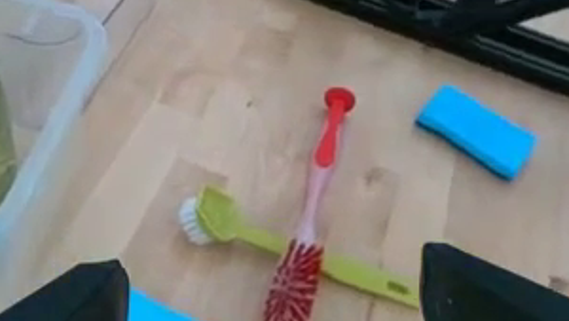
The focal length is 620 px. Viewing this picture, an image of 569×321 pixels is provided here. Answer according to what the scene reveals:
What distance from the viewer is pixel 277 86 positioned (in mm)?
614

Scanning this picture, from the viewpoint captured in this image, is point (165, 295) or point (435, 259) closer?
point (435, 259)

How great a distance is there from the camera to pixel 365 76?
0.655m

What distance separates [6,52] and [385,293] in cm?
34.0

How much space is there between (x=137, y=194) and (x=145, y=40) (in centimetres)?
18.9

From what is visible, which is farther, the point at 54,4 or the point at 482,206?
the point at 482,206

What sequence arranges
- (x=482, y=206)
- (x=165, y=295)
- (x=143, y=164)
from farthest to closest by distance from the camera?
(x=482, y=206), (x=143, y=164), (x=165, y=295)

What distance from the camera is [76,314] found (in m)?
0.076

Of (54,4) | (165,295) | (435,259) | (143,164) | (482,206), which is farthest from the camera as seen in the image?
(482,206)

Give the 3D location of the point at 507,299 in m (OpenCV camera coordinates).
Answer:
(0.029, 0.018, 0.085)

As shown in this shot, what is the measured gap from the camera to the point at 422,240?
53.7 centimetres

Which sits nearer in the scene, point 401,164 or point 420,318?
point 420,318

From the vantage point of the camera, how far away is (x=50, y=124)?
0.330 meters

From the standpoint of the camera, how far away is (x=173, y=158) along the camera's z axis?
523 mm

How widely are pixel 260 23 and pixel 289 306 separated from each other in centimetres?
35.4

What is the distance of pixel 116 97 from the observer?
0.552 metres

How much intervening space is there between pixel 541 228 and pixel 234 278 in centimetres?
29.2

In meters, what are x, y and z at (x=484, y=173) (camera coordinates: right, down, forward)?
(0.187, 0.013, 0.607)

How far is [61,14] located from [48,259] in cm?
17.7

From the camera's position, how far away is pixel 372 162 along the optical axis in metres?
0.579

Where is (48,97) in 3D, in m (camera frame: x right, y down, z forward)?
(-0.183, -0.048, 0.457)

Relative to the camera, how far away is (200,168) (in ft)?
1.722

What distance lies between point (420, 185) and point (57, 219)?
0.320 metres
